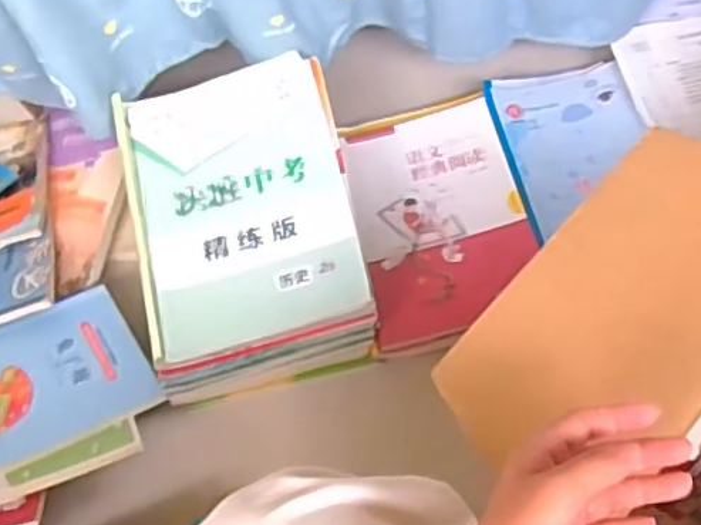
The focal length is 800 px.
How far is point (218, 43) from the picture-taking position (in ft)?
3.00

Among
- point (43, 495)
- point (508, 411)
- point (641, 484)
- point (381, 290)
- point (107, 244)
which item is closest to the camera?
point (641, 484)

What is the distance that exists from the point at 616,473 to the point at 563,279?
0.18 m

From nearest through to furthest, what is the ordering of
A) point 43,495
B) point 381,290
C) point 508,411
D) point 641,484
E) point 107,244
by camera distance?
point 641,484
point 508,411
point 43,495
point 381,290
point 107,244

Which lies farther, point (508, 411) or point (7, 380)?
point (7, 380)

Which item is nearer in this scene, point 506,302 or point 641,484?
point 641,484

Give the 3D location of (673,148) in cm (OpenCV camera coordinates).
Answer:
(22.3, -7.9, 52.9)

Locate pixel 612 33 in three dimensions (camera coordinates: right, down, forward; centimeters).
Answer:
(30.2, -26.4, 89.3)

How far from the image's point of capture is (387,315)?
2.727 ft

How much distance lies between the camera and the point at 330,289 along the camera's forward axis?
28.92 inches

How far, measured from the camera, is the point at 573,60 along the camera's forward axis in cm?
100.2

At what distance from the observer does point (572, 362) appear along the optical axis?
0.49 meters

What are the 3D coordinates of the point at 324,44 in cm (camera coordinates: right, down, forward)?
(-2.6, -23.9, 88.7)

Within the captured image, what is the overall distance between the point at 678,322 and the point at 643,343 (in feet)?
0.09

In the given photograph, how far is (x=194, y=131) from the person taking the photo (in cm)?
84.5

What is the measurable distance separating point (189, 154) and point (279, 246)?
0.480ft

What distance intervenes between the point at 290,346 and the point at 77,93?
33.5 cm

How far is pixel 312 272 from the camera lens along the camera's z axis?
2.459 ft

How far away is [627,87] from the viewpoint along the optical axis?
88.7 centimetres

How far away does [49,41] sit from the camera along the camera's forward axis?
2.585ft

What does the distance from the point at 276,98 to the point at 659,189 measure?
17.46 inches

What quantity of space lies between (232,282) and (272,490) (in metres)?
0.36

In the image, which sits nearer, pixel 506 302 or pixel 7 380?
pixel 506 302
